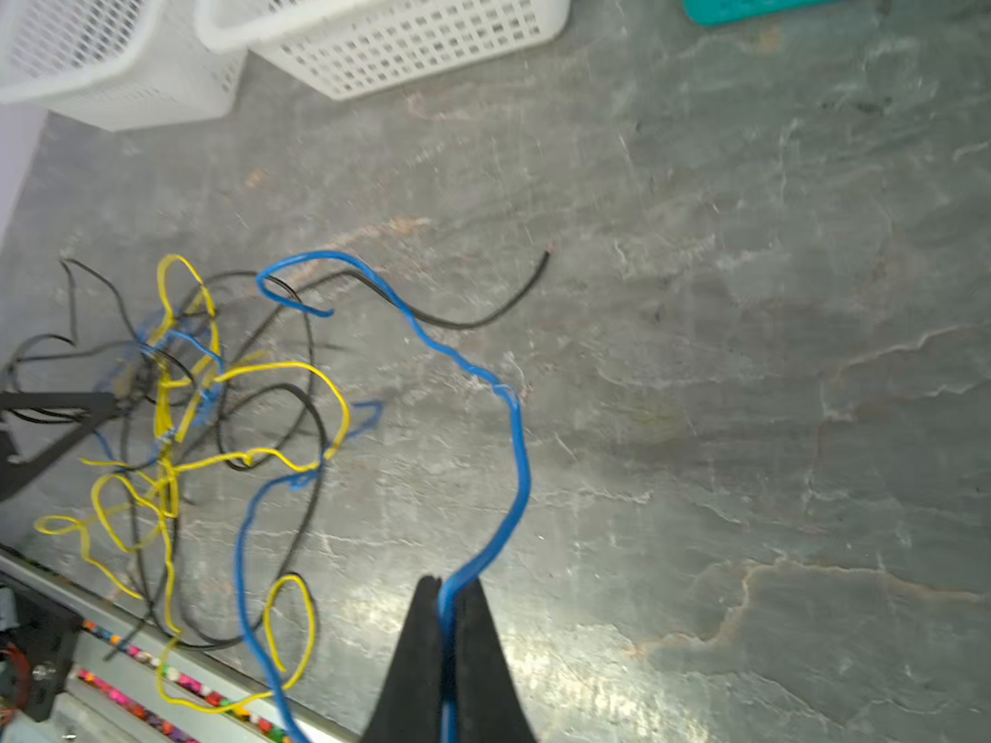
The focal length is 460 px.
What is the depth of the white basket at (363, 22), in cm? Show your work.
Real size: about 23.9 cm
Edge pixels: (195, 25), (563, 25)
Size in the image = 563 - 195 = 368 px
Distance = focal length * real size / size in the image = 460 * 23.9 / 368 = 29.9 cm
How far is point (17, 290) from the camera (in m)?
0.519
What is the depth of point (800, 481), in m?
0.208
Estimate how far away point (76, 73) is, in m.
0.355
